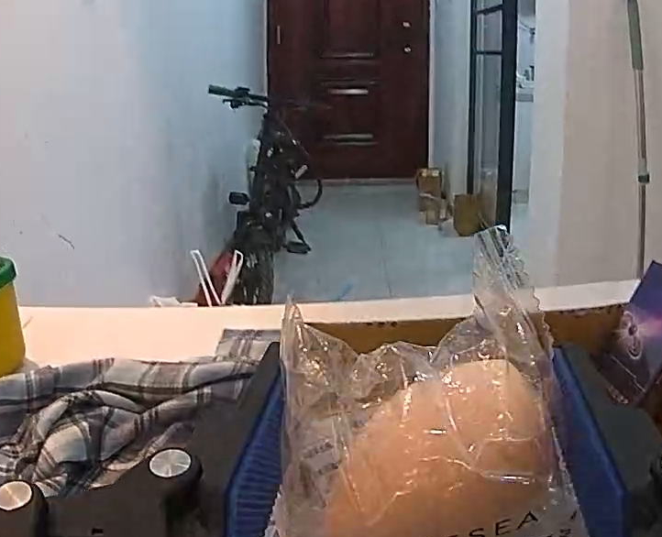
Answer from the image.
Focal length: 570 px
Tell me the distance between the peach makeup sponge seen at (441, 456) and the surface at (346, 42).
Just about 164 in.

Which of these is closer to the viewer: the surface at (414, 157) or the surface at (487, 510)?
The surface at (487, 510) is closest.

